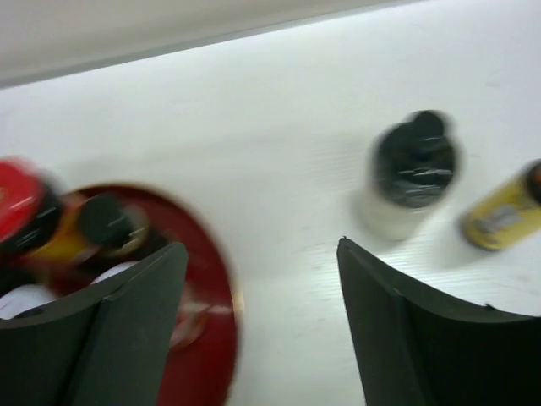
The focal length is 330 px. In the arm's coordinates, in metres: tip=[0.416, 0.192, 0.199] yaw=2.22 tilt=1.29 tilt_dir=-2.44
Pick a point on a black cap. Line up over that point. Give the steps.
Black cap: pixel (104, 223)
Going straight down, the gripper lands at: (303, 301)
Gap right in the image ≈ -0.134 m
Gap up in the image ≈ 0.045 m
Image right, in the arm's axes = (cos(yaw), sin(yaw)) = (cos(2.22), sin(2.22)) = (-0.605, 0.797)
Image up, in the arm's axes = (-sin(yaw), cos(yaw)) = (-0.797, -0.605)
Move = gap right · image right + gap up · image up = -0.134 · (-0.605, 0.797) + 0.045 · (-0.797, -0.605) = (0.045, -0.134) m
Target = tip + move = (0.416, 0.192) + (0.045, -0.134) = (0.461, 0.058) m
Length of the move = √(0.045² + (-0.134)²) = 0.141 m
Lined up before moving (within 0.02 m)? 0.141 ≥ 0.02, so no
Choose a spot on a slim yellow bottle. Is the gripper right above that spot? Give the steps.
Slim yellow bottle: pixel (505, 217)
Going straight down, the gripper lands at: (303, 301)
Gap right in the image ≈ 0.163 m
Gap up in the image ≈ 0.048 m
Image right, in the arm's axes = (cos(yaw), sin(yaw)) = (cos(2.22), sin(2.22)) = (-0.605, 0.797)
Image up, in the arm's axes = (-sin(yaw), cos(yaw)) = (-0.797, -0.605)
Move = gap right · image right + gap up · image up = 0.163 · (-0.605, 0.797) + 0.048 · (-0.797, -0.605) = (-0.137, 0.101) m
Target = tip + move = (0.416, 0.192) + (-0.137, 0.101) = (0.279, 0.293) m
Length of the move = √((-0.137)² + 0.101²) = 0.170 m
Lined up (within 0.02 m)? 0.170 ≥ 0.02, so no
